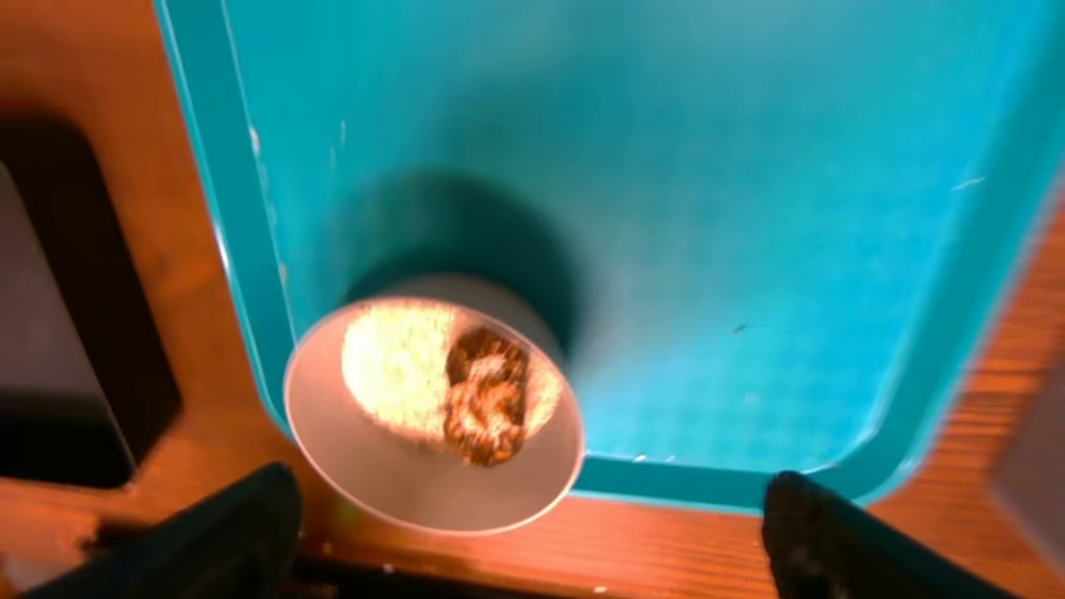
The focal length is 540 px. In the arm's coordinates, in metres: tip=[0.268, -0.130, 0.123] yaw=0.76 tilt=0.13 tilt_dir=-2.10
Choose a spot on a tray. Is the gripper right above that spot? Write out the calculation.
Tray: pixel (741, 175)
Spot straight below the gripper: (573, 230)
Gap right in the image ≈ 0.059 m
Gap up in the image ≈ 0.024 m
Image right, in the arm's axes = (cos(yaw), sin(yaw)) = (cos(0.76), sin(0.76)) = (0.725, 0.689)
Image up, in the arm's axes = (-sin(yaw), cos(yaw)) = (-0.689, 0.725)
Move = gap right * image right + gap up * image up = 0.059 * (0.725, 0.689) + 0.024 * (-0.689, 0.725) = (0.026, 0.058) m
Goal = tip + move = (0.268, -0.130) + (0.026, 0.058) = (0.294, -0.072) m
Length of the move = sqrt(0.026^2 + 0.058^2) = 0.064 m
Lined up (within 0.02 m)? 0.064 >= 0.02, so no
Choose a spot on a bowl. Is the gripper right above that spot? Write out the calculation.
Bowl: pixel (408, 481)
Spot straight below the gripper: (573, 230)
Gap right in the image ≈ -0.069 m
Gap up in the image ≈ -0.115 m
Image right, in the arm's axes = (cos(yaw), sin(yaw)) = (cos(0.76), sin(0.76)) = (0.725, 0.689)
Image up, in the arm's axes = (-sin(yaw), cos(yaw)) = (-0.689, 0.725)
Move = gap right * image right + gap up * image up = -0.069 * (0.725, 0.689) + (-0.115) * (-0.689, 0.725) = (0.029, -0.131) m
Goal = tip + move = (0.268, -0.130) + (0.029, -0.131) = (0.297, -0.261) m
Length of the move = sqrt(0.029^2 + (-0.131)^2) = 0.134 m
Lined up (within 0.02 m)? 0.134 >= 0.02, so no
